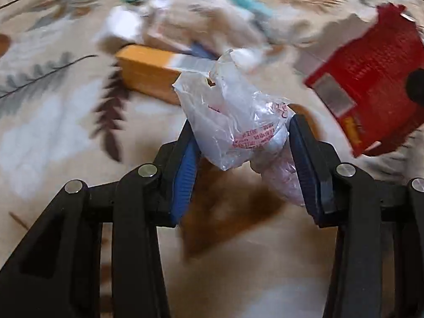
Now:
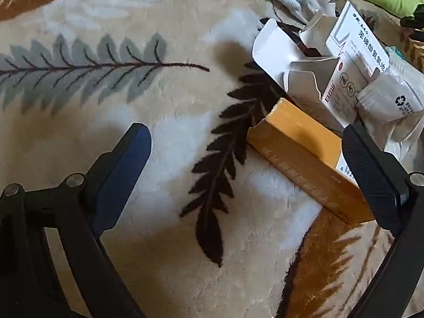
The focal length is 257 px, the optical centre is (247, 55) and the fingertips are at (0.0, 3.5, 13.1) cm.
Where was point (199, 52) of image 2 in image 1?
[90, 49]
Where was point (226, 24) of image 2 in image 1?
[104, 27]
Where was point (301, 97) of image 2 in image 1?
[149, 43]
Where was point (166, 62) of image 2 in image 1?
[72, 62]
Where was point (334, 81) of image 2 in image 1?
[160, 21]
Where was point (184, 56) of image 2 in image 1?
[81, 54]
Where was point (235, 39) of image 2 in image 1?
[112, 34]
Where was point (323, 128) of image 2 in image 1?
[166, 52]
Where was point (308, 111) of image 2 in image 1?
[157, 48]
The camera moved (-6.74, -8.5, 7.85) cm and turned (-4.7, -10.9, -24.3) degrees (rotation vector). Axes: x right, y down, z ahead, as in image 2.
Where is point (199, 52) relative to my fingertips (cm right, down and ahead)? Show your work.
Match in image 1: (90, 49)
Lens distortion: too large to triangulate
Depth by eye ≈ 19.0 cm
Right of the camera = (x - centre x) * depth / focal length = (199 - 247) * 19.0 / 257 = -3.5 cm
Down from the camera = (y - centre y) * depth / focal length = (52 - 55) * 19.0 / 257 = -0.2 cm
From the fingertips = (right, down, depth) - fingertips = (-3.5, -0.2, 19.0) - (0.0, 3.5, 13.1) = (-3.5, -3.7, 5.9) cm
If I closed now, would that point be between the fingertips? no
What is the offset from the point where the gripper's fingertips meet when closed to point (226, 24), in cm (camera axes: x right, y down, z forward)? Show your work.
Match in image 1: (104, 27)
Lens distortion: too large to triangulate
Depth by eye ≈ 21.1 cm
Right of the camera = (x - centre x) * depth / focal length = (226 - 247) * 21.1 / 257 = -1.7 cm
Down from the camera = (y - centre y) * depth / focal length = (24 - 55) * 21.1 / 257 = -2.5 cm
From the fingertips = (right, down, depth) - fingertips = (-1.7, -2.5, 21.1) - (0.0, 3.5, 13.1) = (-1.7, -6.0, 8.0) cm
If I closed now, would that point be between the fingertips? no
